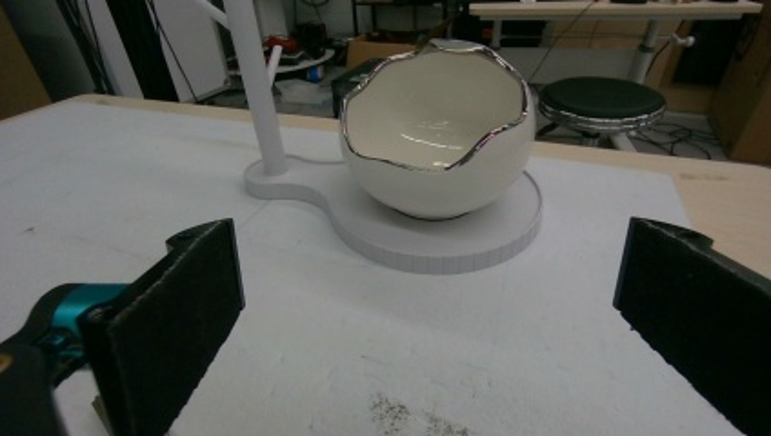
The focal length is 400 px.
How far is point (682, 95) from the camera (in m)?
2.024
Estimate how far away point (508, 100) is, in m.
0.272
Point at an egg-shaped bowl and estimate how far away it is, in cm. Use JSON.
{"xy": [437, 115], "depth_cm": 32.1}
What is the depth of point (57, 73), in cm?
197.6
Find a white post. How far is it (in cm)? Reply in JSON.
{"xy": [259, 99], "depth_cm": 31.9}
